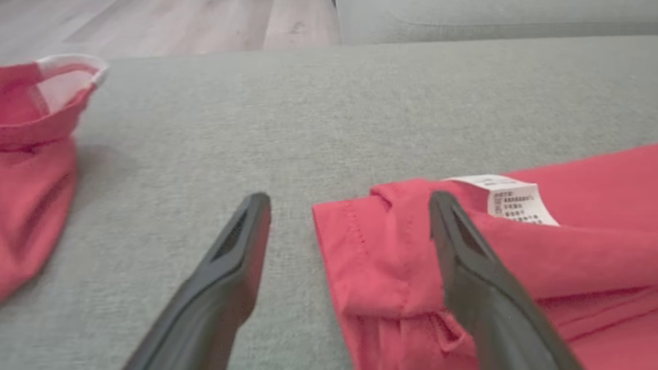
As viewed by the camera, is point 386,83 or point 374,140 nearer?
point 374,140

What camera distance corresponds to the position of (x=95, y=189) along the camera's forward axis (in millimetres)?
211

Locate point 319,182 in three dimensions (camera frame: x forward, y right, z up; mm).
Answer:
(205, -4, 1)

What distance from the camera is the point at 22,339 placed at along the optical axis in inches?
5.91

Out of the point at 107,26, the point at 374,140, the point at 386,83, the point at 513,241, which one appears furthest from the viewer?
the point at 107,26

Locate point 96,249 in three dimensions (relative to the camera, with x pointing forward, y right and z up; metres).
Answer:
(0.180, -0.102, -0.028)

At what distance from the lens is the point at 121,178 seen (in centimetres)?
21.6

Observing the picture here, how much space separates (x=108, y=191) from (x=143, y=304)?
7.7 cm

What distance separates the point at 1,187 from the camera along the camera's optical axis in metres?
0.182

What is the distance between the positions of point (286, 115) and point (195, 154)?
0.061m

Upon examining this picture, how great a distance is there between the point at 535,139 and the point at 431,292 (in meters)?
0.138

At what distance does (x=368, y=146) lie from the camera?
0.225 m

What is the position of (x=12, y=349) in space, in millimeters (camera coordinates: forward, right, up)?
(148, -115, -60)

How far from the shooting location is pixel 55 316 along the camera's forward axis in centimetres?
15.7

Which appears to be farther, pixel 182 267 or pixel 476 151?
pixel 476 151

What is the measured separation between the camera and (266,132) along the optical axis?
0.242 metres

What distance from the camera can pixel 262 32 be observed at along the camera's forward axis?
56.38 inches

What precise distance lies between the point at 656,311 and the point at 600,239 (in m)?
0.037

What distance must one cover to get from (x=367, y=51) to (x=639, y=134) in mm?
211

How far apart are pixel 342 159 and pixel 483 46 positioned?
20.8 centimetres

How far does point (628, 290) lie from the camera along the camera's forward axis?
13.5 centimetres

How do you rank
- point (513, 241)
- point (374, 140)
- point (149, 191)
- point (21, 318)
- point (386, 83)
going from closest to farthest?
point (513, 241) → point (21, 318) → point (149, 191) → point (374, 140) → point (386, 83)

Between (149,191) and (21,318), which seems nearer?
(21,318)
